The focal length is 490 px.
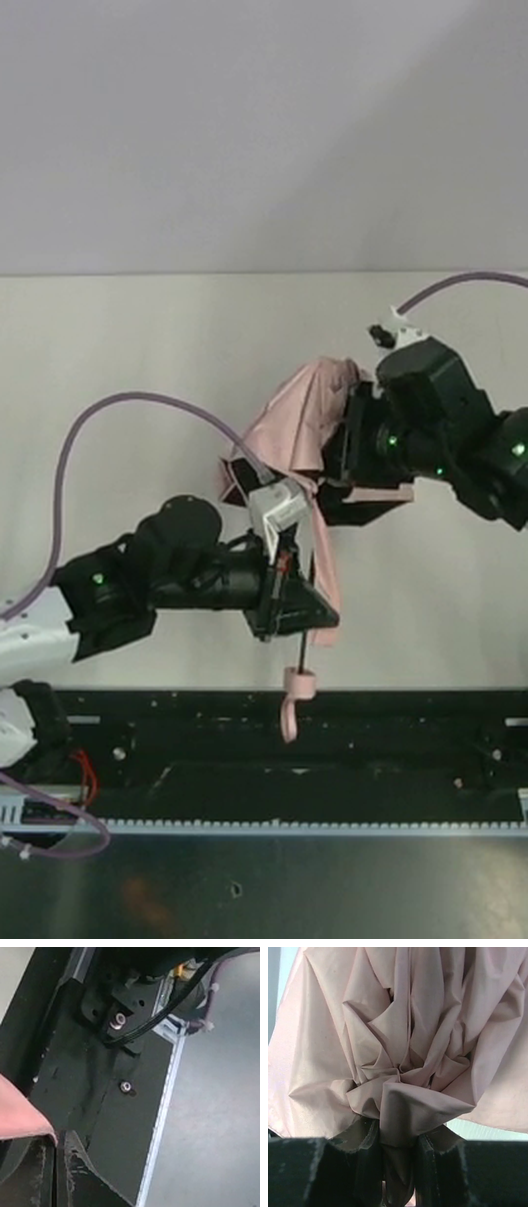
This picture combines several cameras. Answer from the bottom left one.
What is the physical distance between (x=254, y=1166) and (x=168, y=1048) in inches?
5.89

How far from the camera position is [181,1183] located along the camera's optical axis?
0.43 meters

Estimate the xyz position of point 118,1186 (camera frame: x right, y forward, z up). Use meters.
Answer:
(-0.010, 0.376, -0.082)

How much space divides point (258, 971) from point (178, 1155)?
27.2cm

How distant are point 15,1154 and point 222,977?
1.062 ft

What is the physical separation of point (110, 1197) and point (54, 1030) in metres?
0.29

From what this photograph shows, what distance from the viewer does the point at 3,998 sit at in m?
0.35

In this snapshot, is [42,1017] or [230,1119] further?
[230,1119]

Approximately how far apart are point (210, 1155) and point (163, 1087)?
7.9 centimetres

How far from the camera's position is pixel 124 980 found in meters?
0.42

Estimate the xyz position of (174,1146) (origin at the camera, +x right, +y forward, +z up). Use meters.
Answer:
(0.037, 0.432, -0.059)

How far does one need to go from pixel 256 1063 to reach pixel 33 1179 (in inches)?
18.64

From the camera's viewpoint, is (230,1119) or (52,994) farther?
(230,1119)

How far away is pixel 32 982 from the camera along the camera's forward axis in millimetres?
379

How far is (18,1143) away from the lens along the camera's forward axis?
12.94 inches

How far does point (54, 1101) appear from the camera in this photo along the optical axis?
358mm

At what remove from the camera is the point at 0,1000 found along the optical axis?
35.3cm

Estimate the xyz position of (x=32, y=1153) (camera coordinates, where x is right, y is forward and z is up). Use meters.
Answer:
(-0.024, 0.118, -0.018)

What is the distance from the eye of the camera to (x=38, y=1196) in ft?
0.30

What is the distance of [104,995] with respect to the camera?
40.6 cm
